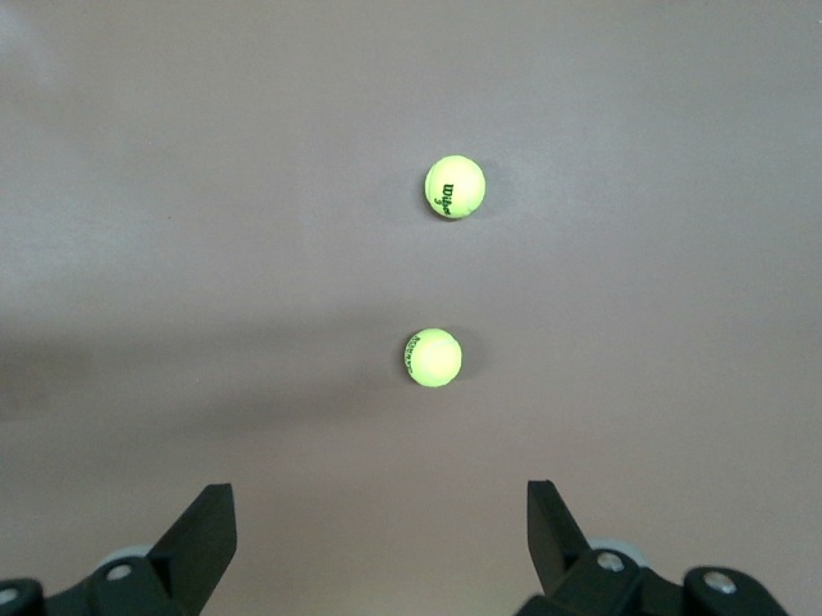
distance from camera to the ball at (455,180) ... 20.9 inches.
finger alignment to the ball at (455,180) ... Right 2.3 inches / up 6.1 inches.
